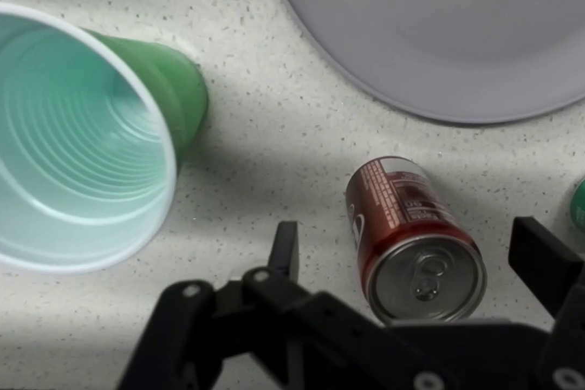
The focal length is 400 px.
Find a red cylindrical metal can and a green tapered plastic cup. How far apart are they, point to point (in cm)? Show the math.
Red cylindrical metal can: pixel (402, 212), depth ≈ 19.2 cm
Green tapered plastic cup: pixel (169, 90), depth ≈ 15.2 cm
Gap across the image ≈ 10.8 cm
Depth gap = 19.2 - 15.2 = 4.0 cm
Straight-line distance = √(gap across the image² + depth gap²) = √(10.8² + 4.0²) = 11.5 cm
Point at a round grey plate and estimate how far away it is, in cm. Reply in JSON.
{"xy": [467, 65], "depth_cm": 23.8}
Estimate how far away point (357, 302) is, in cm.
31.2
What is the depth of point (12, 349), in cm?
32.2
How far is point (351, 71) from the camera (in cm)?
23.5
